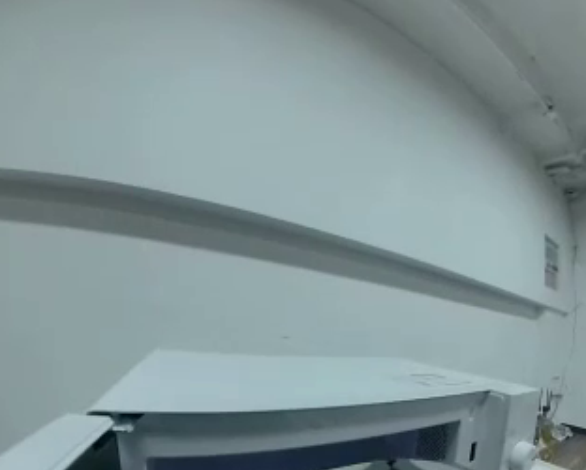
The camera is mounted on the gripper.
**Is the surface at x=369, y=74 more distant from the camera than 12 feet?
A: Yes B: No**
B

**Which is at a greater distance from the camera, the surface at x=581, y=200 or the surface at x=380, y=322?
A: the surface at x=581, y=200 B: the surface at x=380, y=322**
A

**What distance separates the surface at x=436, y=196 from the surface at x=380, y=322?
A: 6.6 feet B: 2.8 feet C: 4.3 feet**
B

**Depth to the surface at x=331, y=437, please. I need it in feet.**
0.6 feet.

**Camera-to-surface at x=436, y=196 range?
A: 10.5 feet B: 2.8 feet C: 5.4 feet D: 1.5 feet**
C

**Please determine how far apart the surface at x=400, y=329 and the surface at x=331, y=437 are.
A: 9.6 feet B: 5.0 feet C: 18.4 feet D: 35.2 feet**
B

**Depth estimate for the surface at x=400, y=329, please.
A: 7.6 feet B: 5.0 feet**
B

